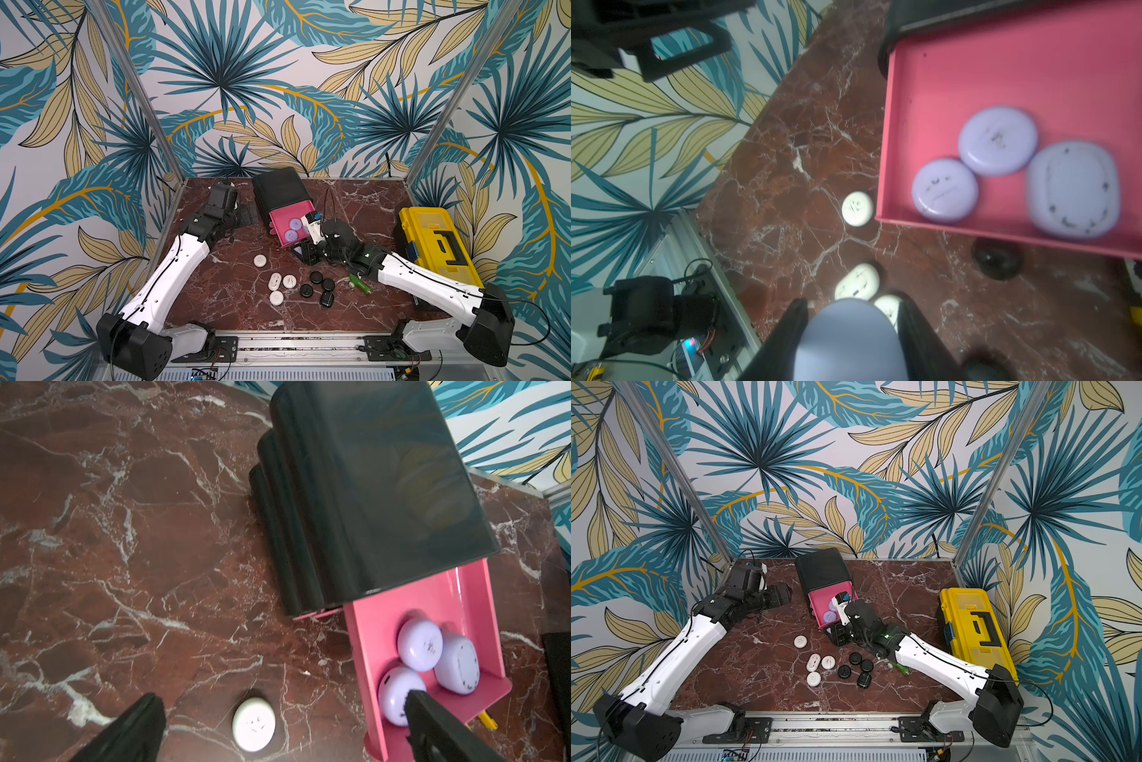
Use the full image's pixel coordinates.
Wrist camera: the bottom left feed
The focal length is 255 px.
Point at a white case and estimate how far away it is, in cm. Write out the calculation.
Location: (253, 723)
Edges: (233, 724), (275, 724)
Size in the image = 275 − 233 = 42 px
True size ≈ 4.9 cm
Distance = focal length × true size ÷ size in the image = 255 × 4.9 ÷ 42 = 29.8 cm
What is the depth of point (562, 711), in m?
0.46
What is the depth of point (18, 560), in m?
0.28
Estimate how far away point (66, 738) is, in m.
0.25
